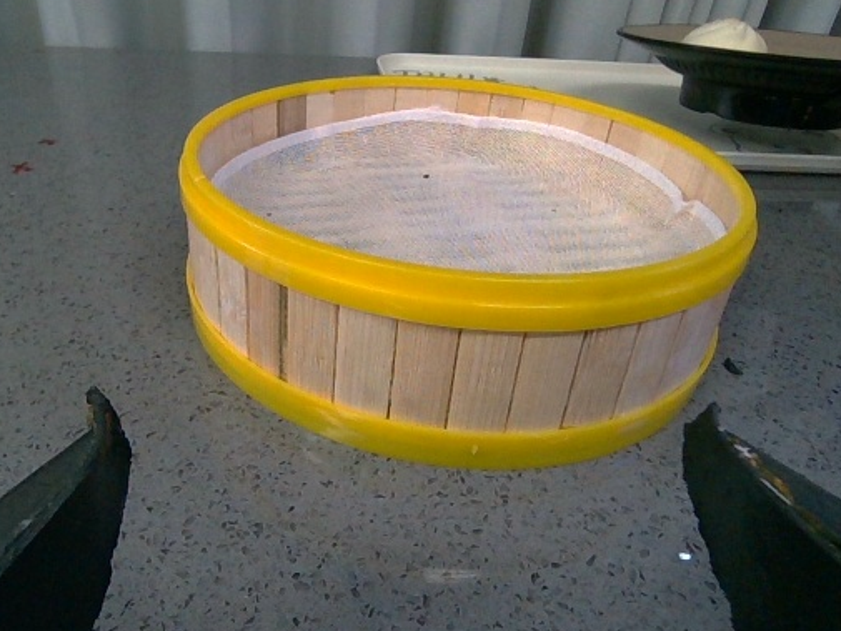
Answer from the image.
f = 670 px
In gripper-forward terms, how far away is the yellow-rimmed wooden steamer basket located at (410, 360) from the tips? (in cm) No need to be exact. Reply in plain English. 8 cm.
Would lining up on the yellow-rimmed wooden steamer basket mean heading right? yes
